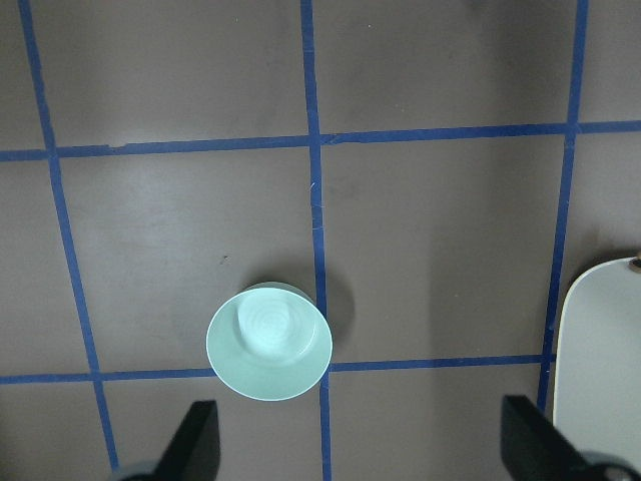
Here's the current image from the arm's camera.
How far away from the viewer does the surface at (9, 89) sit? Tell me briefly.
Approximately 41.8 cm.
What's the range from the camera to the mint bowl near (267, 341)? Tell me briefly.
I'd say 48.8 cm.
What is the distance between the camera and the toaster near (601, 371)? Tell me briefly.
Looks like 49.2 cm.
